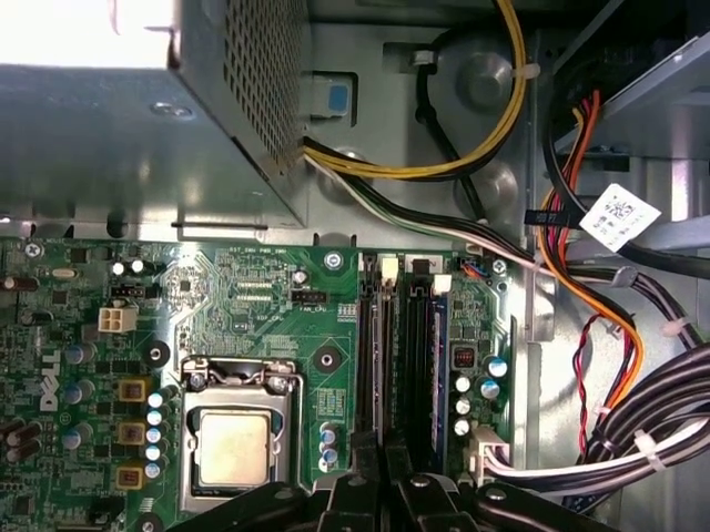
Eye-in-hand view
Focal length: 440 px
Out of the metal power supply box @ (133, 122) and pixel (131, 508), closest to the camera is the metal power supply box @ (133, 122).
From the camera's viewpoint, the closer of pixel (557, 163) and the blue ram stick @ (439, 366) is pixel (557, 163).
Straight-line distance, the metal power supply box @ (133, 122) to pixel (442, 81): 0.169 m.
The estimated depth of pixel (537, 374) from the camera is 0.201 m.
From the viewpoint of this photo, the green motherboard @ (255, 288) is 0.192 m away.
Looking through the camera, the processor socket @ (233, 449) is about 0.184 m away.
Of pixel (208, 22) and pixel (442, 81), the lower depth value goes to pixel (208, 22).
